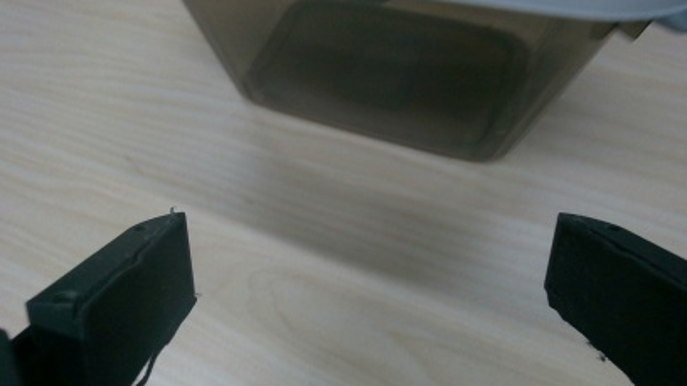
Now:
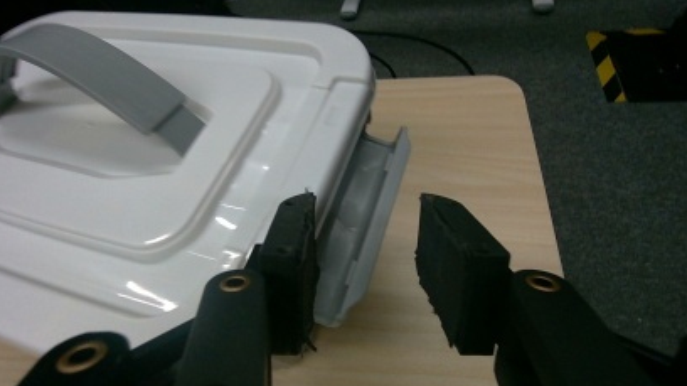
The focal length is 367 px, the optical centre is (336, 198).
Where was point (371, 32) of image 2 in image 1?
out of view
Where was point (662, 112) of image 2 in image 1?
out of view
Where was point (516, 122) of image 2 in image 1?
out of view
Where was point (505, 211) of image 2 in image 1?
[661, 102]
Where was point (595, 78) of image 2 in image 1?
out of view
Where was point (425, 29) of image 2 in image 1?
out of view
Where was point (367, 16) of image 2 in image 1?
out of view
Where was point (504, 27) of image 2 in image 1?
out of view
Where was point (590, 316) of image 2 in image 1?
on the gripper
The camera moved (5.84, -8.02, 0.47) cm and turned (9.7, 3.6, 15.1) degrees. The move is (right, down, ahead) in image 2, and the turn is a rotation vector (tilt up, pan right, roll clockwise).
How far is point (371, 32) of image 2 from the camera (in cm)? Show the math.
In image 1: out of view, so can't triangulate
Depth: about 142.4 cm
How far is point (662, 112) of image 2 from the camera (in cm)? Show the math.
In image 1: out of view, so can't triangulate
Depth: about 100.5 cm
